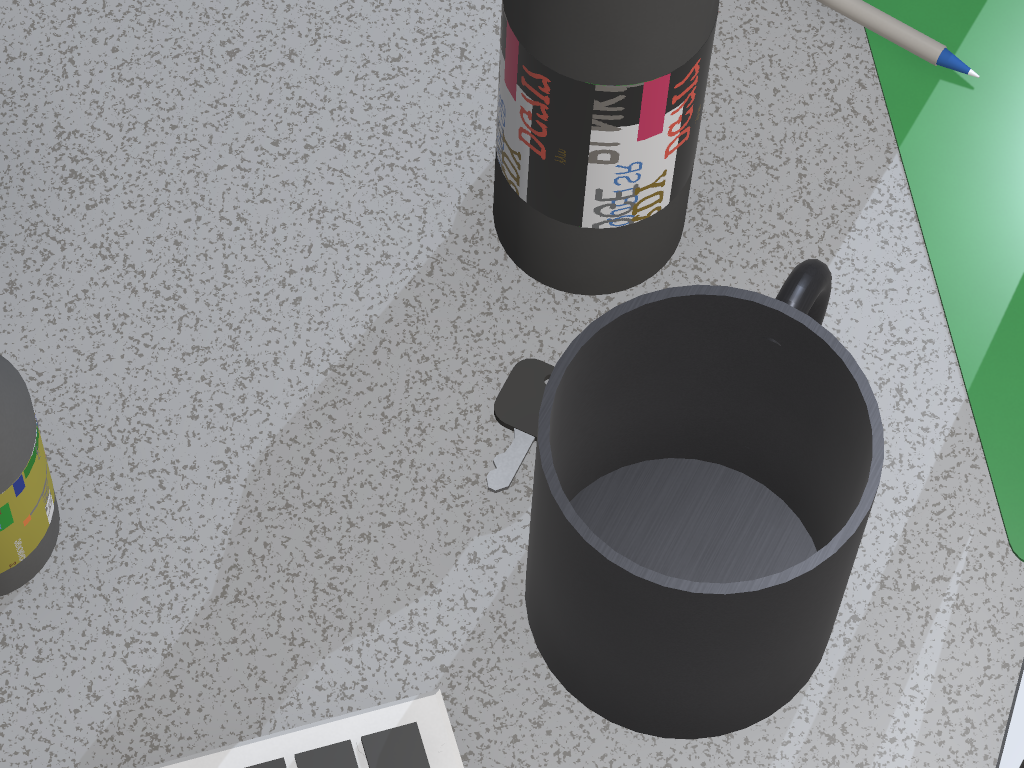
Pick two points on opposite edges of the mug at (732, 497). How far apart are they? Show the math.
True size ≈ 8.8 cm
Edges: (533, 481), (870, 509)
Size in pixels = sqrt((870 - 533)^2 + (509 - 481)^2) = 338 px
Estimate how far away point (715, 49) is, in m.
0.93
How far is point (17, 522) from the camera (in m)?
0.80
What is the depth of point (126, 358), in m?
0.87
